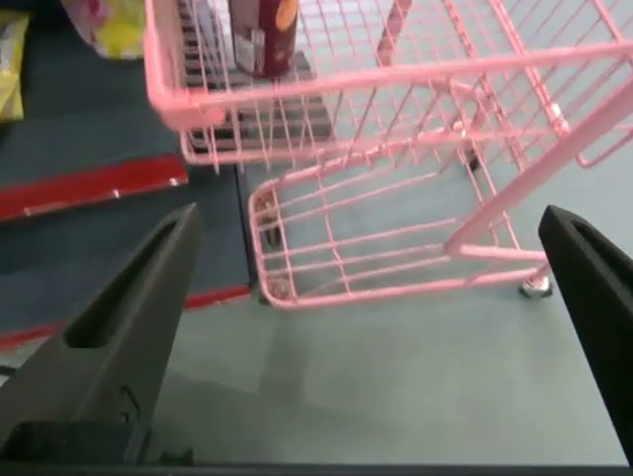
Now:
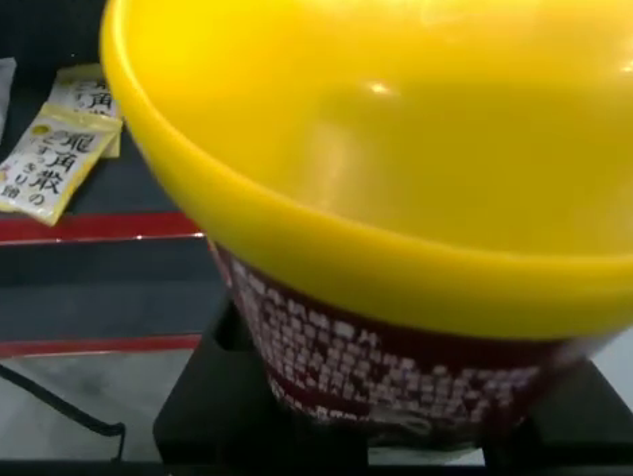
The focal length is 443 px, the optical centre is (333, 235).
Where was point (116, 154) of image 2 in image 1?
[19, 114]
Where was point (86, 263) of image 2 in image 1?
[40, 244]
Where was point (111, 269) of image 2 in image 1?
[67, 245]
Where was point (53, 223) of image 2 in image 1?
out of view
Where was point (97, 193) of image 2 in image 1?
[6, 162]
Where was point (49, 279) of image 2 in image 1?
[3, 268]
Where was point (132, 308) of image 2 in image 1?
[98, 282]
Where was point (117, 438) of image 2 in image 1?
hidden
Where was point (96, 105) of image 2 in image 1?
out of view
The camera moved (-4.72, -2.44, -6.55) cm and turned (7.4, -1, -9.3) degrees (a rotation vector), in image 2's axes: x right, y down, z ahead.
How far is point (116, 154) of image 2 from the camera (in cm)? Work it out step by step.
In image 1: (19, 114)
Lens distortion: small
With the camera's turn undone = (19, 114) rotated by (-7.4, 1, 9.3) degrees = (58, 129)
Disparity in x = 58 − 116 = -58 px
Pixels from centre = 58 − 333 = -275 px
Depth = (focal length × move right − pixels from centre × move ahead) ÷ disparity = (443 × (-4.72) − (-275) × (-6.55)) ÷ (-58) = (-2090.96 − 1801.25) ÷ (-58) = -3892.21 ÷ (-58) = 67.1 cm
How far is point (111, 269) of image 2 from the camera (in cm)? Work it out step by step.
In image 1: (67, 245)
Lens distortion: small
With the camera's turn undone = (67, 245) rotated by (-7.4, 1, 9.3) degrees = (73, 260)
Disparity in x = 73 − 111 = -38 px
Pixels from centre = 73 − 333 = -260 px
Depth = (focal length × move right − pixels from centre × move ahead) ÷ disparity = (443 × (-4.72) − (-260) × (-6.55)) ÷ (-38) = (-2090.96 − 1703) ÷ (-38) = -3793.96 ÷ (-38) = 99.8 cm
